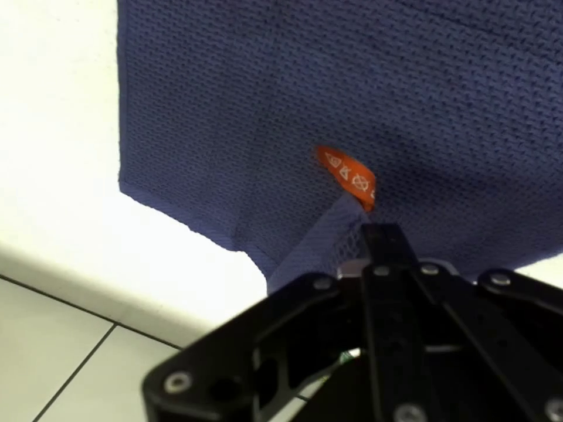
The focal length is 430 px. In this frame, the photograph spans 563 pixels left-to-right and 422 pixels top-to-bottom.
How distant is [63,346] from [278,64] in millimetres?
478

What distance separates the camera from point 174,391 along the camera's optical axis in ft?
0.277

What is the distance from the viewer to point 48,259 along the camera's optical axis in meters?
0.537

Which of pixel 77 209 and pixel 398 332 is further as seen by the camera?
pixel 77 209

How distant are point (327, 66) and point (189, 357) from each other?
0.188m

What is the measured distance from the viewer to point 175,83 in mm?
288

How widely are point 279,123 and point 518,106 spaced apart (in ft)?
0.450

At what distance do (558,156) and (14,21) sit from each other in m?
0.364

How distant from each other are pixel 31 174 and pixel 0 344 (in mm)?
251

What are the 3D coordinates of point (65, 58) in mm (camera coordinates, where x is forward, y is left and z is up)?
(317, 155, 110)

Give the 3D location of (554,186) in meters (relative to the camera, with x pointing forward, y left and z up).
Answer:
(0.227, -0.150, 0.014)

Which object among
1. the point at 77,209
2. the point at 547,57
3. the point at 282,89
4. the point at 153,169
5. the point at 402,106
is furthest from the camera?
the point at 77,209

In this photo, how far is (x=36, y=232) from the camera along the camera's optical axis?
0.505 metres

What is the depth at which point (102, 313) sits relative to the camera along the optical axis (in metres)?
0.577

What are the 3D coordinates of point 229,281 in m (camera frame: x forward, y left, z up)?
(0.413, 0.049, -0.067)

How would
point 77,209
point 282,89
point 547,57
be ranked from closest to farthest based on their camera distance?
point 547,57, point 282,89, point 77,209

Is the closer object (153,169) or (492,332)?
(492,332)

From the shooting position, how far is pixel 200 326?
1.621 ft

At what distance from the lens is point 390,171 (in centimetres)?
26.4

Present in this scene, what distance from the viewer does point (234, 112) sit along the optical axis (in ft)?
0.918

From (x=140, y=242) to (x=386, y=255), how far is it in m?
0.346

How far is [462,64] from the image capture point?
207 millimetres

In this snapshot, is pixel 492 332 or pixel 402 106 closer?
pixel 492 332
